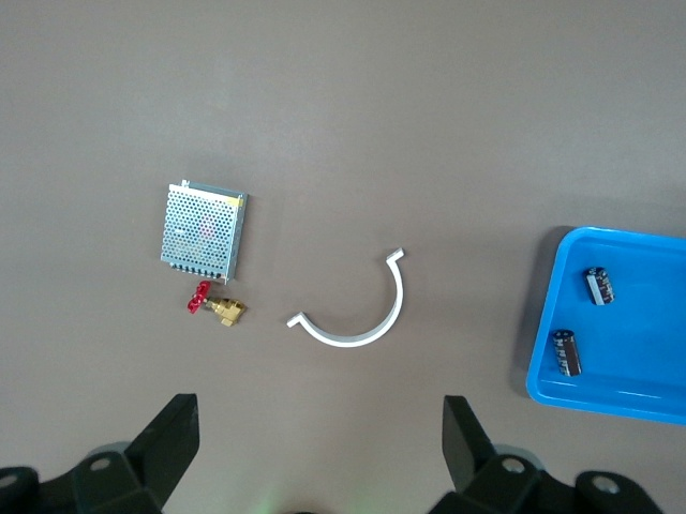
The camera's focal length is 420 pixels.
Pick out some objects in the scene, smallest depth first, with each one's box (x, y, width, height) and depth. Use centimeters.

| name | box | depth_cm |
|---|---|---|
| black cylindrical capacitor | [584, 267, 31, 38] | 56.3 |
| black cylindrical capacitor | [552, 330, 30, 47] | 58.6 |
| blue plastic tray | [526, 227, 160, 197] | 60.6 |
| white curved plastic handle | [287, 248, 117, 100] | 61.3 |

